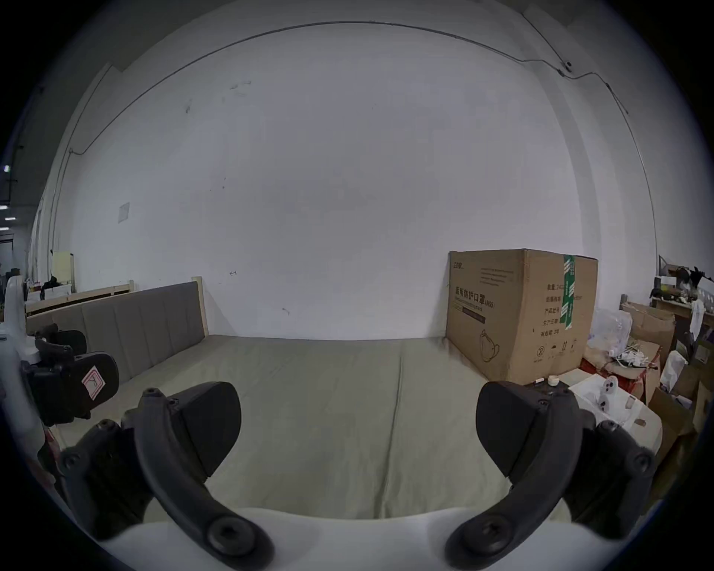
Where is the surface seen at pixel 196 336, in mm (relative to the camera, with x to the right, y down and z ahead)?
(-990, 314, 1041)

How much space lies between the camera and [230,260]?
3.724 feet

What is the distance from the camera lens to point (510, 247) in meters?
1.115

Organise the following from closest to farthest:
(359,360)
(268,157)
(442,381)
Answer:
1. (442,381)
2. (359,360)
3. (268,157)

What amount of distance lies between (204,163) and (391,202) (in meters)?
1.304

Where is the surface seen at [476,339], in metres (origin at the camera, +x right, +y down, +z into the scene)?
(0.525, 0.237, 0.811)

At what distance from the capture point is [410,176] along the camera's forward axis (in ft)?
3.511

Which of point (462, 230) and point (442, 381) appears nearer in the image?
point (442, 381)

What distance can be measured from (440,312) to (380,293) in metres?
0.377

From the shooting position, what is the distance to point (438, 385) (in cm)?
67.3

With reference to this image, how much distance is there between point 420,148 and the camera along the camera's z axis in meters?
1.041

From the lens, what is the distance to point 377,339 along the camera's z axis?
3.838 feet

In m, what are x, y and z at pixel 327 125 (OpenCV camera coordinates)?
(-0.180, -0.967, 1.029)

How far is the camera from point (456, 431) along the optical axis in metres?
0.435

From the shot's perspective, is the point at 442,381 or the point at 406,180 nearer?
the point at 442,381

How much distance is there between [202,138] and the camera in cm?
101.6

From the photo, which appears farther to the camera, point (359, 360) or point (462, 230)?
point (462, 230)

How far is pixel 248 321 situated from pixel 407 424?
1075 mm

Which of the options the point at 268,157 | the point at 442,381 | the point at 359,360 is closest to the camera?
the point at 442,381

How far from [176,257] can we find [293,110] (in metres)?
1.279

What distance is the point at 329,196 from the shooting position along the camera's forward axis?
1.092m

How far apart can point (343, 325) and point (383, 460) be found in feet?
2.760

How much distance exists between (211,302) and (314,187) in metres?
0.974
